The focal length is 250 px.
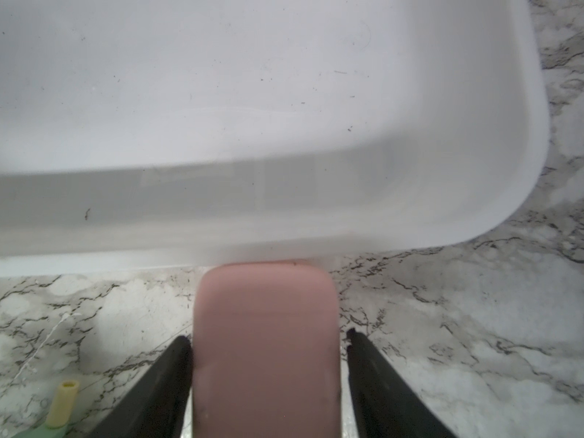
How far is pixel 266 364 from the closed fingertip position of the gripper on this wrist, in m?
0.014

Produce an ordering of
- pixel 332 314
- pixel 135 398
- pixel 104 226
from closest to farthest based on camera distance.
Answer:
pixel 135 398 → pixel 332 314 → pixel 104 226

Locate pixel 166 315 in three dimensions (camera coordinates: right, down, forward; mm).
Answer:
(-83, 59, 154)

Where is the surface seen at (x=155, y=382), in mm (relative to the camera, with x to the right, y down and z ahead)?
(-41, 45, 69)

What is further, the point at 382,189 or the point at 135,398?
the point at 382,189

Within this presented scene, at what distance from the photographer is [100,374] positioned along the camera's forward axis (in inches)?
5.81

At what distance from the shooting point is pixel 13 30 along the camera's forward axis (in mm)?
160

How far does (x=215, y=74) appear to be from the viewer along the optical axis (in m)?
0.167

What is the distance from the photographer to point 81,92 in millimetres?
159

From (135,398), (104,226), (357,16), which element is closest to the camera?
(135,398)

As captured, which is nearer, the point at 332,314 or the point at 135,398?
the point at 135,398

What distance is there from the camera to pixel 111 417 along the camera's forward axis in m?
0.058

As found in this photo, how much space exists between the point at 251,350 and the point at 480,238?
164 mm

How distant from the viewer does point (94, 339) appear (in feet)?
0.491

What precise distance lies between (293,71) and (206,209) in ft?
0.353

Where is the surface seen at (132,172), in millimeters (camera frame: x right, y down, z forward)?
(-110, -30, 157)

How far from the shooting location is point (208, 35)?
170 mm

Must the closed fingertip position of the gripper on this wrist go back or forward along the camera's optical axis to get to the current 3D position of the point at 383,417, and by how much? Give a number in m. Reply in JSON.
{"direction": "back", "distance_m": 0.024}

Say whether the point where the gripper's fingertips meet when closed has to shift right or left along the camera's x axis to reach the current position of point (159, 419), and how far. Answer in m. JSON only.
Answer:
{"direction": "left", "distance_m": 0.031}

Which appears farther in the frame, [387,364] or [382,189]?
[382,189]

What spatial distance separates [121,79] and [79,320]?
15.8cm

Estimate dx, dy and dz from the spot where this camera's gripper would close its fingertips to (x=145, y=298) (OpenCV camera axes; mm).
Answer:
(-89, 0, 58)

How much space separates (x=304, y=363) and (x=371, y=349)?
0.023 meters

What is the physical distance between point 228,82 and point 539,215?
8.75 inches

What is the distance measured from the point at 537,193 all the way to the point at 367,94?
0.416 feet

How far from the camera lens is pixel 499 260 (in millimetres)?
171

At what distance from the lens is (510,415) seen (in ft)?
0.524
